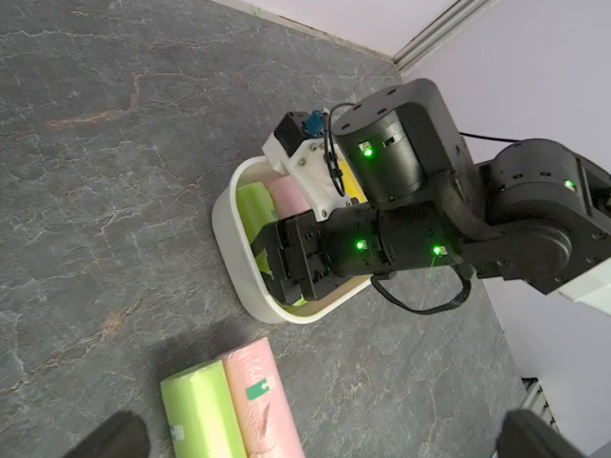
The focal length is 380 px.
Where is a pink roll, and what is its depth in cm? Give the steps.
Position in the image: (264, 416)
Endpoints: (242, 437), (293, 421)
Apparent span = sqrt((293 - 242)^2 + (437 - 421)^2) = 53 px
Real span: about 4.6 cm
Depth = focal length * real span / apparent span = 380 * 4.6 / 53 = 33.0 cm
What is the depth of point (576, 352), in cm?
73.7
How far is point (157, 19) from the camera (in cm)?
44.5
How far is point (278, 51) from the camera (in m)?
0.582
